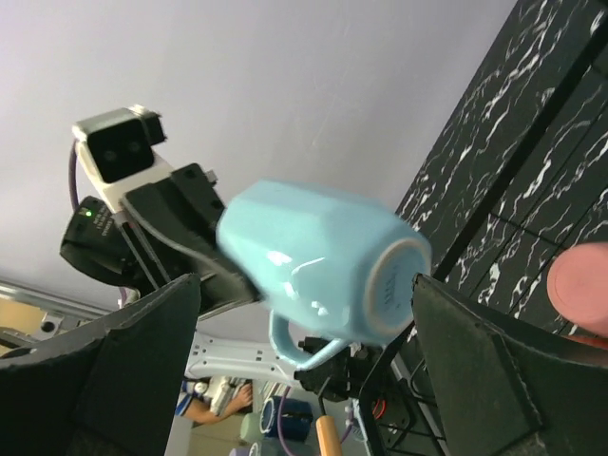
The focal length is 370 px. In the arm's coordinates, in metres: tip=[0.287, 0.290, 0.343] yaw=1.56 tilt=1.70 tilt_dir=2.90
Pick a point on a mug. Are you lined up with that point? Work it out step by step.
Mug: at (332, 260)
Going straight down, the gripper lands at: (352, 300)
Offset right in the image: about 0.005 m (measured in the arm's xy plane; from this camera angle, the point appears left of the landing spot)
Offset up in the image: about 0.014 m
Image right, in the arm's axes = (cos(yaw), sin(yaw)) = (cos(1.56), sin(1.56)) = (0.011, 1.000)
Image up, in the arm's axes = (-sin(yaw), cos(yaw)) = (-1.000, 0.011)
Move = offset right * image right + offset up * image up = 0.005 * (0.011, 1.000) + 0.014 * (-1.000, 0.011) = (-0.014, 0.005) m
Target = tip + move = (0.287, 0.290) + (-0.014, 0.005) = (0.273, 0.295) m
Length of the move = sqrt((-0.014)^2 + 0.005^2) = 0.015 m
Lined up (within 0.02 m)? 0.015 < 0.02, so yes
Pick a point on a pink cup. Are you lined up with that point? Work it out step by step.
Pink cup: at (577, 279)
Going straight down, the gripper lands at: (352, 300)
Offset right in the image: about 0.031 m
Offset up in the image: about 0.070 m
Image right, in the arm's axes = (cos(yaw), sin(yaw)) = (cos(1.56), sin(1.56)) = (0.011, 1.000)
Image up, in the arm's axes = (-sin(yaw), cos(yaw)) = (-1.000, 0.011)
Move = offset right * image right + offset up * image up = 0.031 * (0.011, 1.000) + 0.070 * (-1.000, 0.011) = (-0.070, 0.032) m
Target = tip + move = (0.287, 0.290) + (-0.070, 0.032) = (0.217, 0.322) m
Length of the move = sqrt((-0.070)^2 + 0.032^2) = 0.077 m
Lined up (within 0.02 m)? 0.077 >= 0.02, so no
